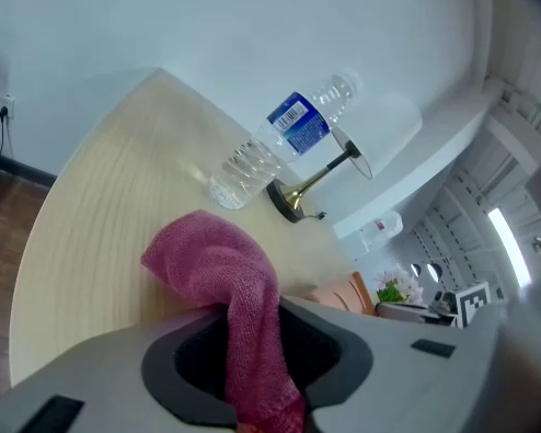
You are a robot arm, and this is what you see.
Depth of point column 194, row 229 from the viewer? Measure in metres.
0.106 metres
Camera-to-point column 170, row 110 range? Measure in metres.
0.251 metres
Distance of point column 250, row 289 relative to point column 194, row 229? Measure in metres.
0.055 metres
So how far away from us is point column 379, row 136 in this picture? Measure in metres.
0.287 metres
